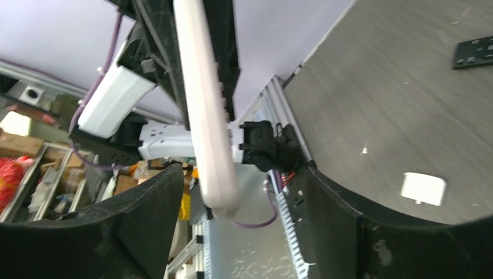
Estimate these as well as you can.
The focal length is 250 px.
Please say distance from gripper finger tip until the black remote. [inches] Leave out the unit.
14.4
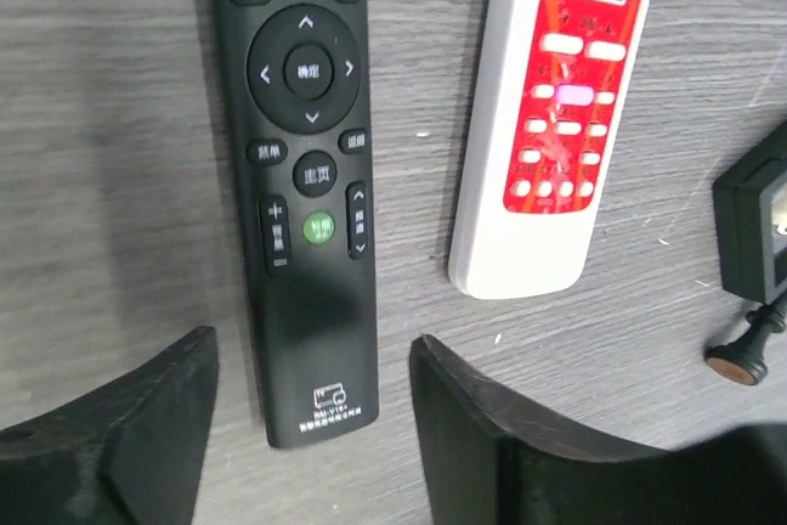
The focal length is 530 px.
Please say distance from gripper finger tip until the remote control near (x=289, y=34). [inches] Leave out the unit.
3.2
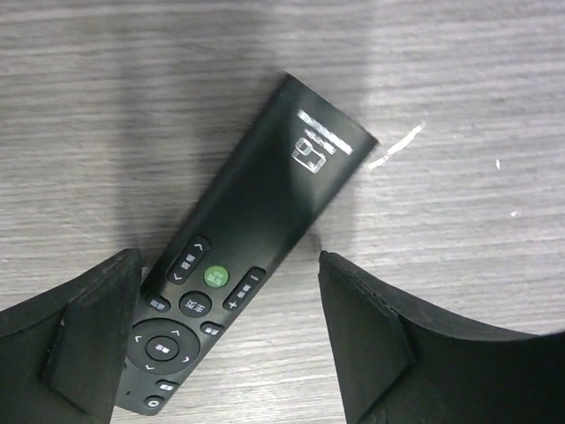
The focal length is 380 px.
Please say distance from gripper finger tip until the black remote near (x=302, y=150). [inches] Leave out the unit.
2.1
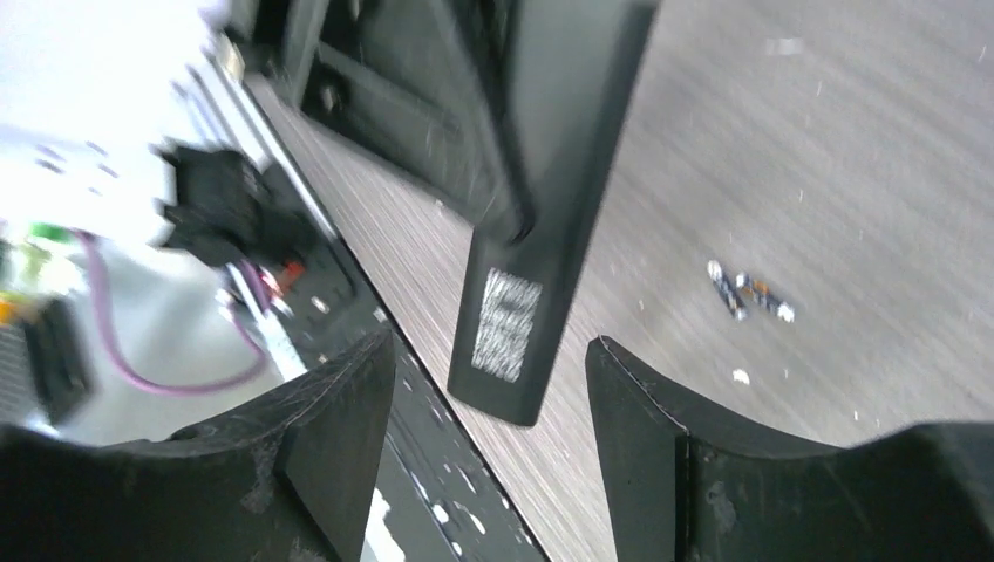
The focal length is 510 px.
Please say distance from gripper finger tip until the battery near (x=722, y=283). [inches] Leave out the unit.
10.3
